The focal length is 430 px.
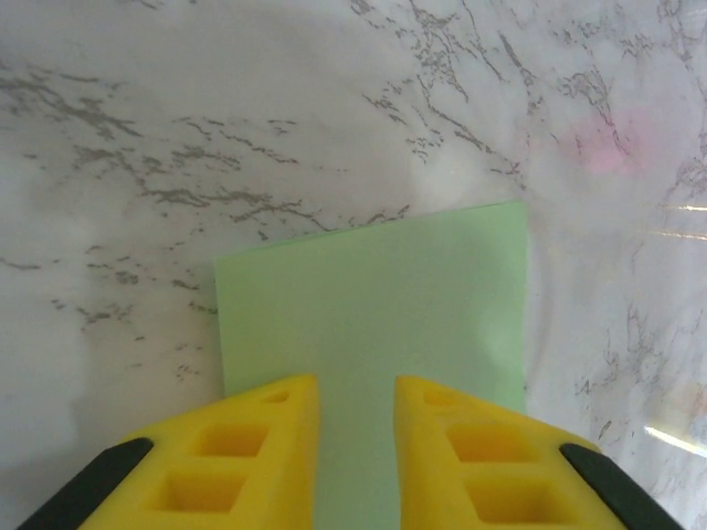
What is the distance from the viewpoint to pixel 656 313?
23.9cm

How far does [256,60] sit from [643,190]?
0.194 m

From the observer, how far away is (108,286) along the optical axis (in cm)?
6.6

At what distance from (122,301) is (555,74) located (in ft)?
0.453

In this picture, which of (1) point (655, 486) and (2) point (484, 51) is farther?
(1) point (655, 486)

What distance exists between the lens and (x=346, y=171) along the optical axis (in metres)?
0.091

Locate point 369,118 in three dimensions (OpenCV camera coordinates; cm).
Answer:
(0.4, -3.1, 9.2)

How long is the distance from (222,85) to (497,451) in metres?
0.076

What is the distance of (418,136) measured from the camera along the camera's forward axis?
102mm

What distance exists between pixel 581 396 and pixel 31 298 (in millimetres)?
203

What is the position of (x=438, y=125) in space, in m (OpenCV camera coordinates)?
(0.021, -0.034, 0.106)

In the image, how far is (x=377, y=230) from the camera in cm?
9.9

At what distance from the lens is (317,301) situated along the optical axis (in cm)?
9.0

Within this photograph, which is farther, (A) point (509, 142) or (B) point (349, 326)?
(A) point (509, 142)

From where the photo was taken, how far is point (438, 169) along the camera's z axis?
108mm

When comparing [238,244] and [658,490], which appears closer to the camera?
[238,244]

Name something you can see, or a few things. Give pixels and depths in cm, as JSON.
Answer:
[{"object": "paper", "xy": [376, 299], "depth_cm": 10.1}]

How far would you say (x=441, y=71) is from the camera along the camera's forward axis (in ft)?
0.341
